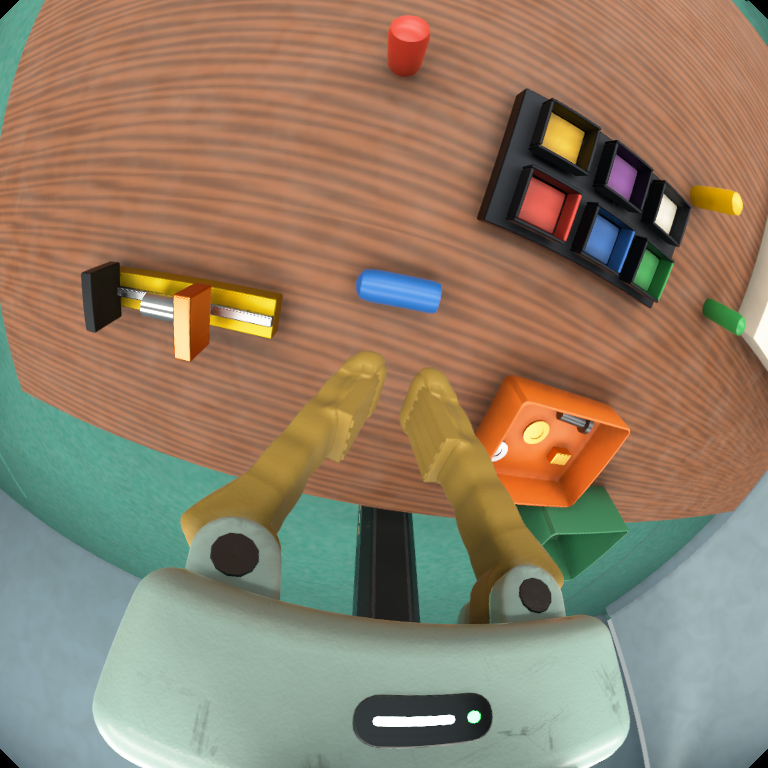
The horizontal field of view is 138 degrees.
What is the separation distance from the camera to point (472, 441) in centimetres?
10.3

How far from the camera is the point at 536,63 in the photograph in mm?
143

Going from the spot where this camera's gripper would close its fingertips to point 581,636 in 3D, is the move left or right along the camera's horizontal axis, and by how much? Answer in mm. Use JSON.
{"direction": "right", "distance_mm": 31}

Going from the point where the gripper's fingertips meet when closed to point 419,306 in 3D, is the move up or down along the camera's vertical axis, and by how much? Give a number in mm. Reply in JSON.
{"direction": "up", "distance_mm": 61}

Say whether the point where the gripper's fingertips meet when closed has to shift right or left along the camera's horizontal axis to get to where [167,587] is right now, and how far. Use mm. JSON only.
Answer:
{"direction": "left", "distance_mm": 34}

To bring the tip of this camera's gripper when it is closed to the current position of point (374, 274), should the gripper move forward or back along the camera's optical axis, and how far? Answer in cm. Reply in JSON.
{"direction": "forward", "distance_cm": 9.2}

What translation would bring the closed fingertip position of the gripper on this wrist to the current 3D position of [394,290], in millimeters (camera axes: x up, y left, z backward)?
(71, -4, -93)

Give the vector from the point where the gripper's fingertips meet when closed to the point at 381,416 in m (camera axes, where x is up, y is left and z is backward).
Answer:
(-0.030, 0.007, -0.182)

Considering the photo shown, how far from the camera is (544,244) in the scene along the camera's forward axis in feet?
0.692

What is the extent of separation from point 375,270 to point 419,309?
45mm

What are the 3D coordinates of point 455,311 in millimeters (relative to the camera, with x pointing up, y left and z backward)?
(62, -61, -262)

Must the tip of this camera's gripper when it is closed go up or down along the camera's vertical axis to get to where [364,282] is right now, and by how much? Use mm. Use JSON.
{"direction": "up", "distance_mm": 77}

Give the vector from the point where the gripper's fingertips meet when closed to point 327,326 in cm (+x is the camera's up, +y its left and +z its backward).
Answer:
(5.1, 5.3, -13.3)

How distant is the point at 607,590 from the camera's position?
9.136 feet

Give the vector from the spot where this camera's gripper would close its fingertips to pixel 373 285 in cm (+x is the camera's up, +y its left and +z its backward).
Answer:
(7.4, 1.2, -9.1)

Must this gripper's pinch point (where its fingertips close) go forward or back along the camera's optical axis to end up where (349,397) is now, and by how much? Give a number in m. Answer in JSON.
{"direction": "back", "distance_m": 0.033}

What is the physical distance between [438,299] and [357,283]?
0.062m

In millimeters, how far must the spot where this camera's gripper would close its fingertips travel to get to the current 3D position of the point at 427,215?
160

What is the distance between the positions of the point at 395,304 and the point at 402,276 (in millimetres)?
22

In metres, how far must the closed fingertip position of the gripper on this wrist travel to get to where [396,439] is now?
0.206
